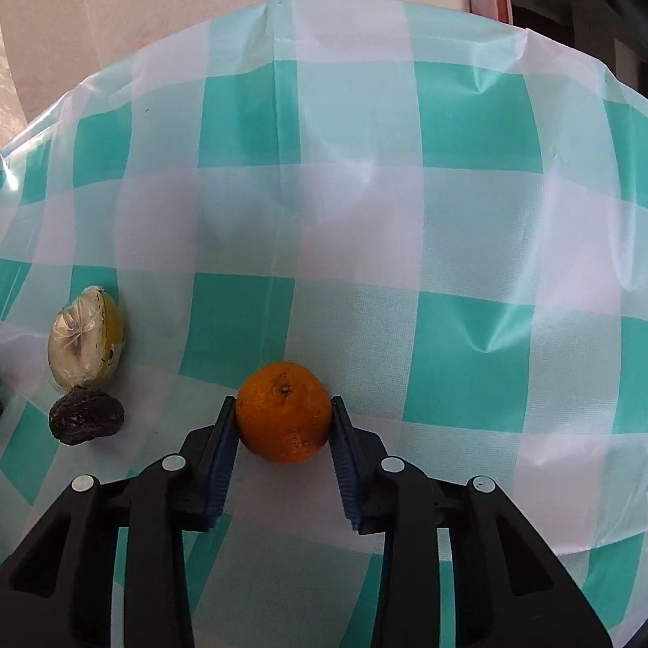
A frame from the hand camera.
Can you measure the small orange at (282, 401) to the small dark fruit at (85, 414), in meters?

0.097 meters.

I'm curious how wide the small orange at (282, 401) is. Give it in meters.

0.034 meters.

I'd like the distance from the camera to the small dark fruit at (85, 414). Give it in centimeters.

12.1 centimeters.

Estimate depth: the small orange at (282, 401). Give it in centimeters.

10.2 centimeters.

